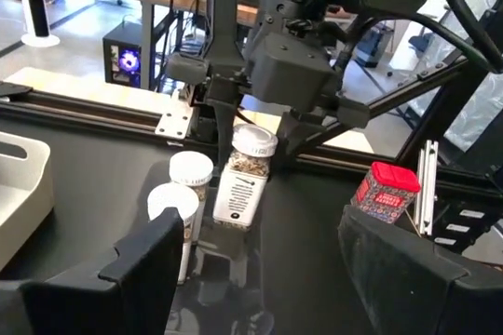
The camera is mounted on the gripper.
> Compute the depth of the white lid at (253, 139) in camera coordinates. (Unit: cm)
Around 28.4 cm
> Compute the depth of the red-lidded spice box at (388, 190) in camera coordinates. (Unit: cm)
Around 42.7 cm
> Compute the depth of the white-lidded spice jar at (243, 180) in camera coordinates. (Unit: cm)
Around 29.4 cm
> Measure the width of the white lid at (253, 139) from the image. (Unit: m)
Around 0.041 m
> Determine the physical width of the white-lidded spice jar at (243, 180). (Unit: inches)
Around 1.7 in
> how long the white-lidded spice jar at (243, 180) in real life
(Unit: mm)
Around 112 mm
